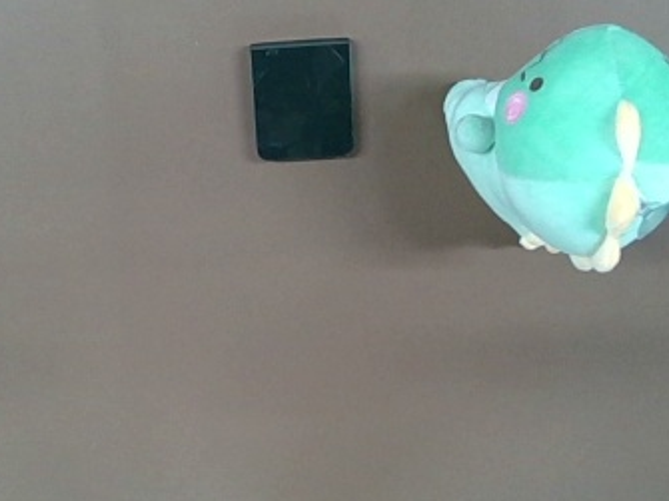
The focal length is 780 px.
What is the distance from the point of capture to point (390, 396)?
63.7cm

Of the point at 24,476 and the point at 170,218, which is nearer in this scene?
the point at 170,218

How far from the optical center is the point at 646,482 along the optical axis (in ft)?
2.182

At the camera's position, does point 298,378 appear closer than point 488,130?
No

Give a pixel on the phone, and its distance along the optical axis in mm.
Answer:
(304, 100), 560 mm

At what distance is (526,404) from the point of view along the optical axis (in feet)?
2.108

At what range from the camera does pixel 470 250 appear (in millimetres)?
606

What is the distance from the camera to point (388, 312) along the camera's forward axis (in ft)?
2.026

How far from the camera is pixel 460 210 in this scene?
598mm

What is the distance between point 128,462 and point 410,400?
9.58 inches

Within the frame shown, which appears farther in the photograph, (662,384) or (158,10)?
(662,384)

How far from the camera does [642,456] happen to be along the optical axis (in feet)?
2.161

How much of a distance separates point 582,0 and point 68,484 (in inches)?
22.02

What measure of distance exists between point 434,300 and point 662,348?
18.5cm

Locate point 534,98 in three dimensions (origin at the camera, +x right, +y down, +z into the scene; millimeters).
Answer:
(106, -81, 424)

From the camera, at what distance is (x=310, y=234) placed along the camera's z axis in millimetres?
598

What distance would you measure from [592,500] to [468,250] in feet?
0.813

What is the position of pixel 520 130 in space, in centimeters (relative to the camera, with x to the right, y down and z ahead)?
(10.0, -6.5, 43.1)
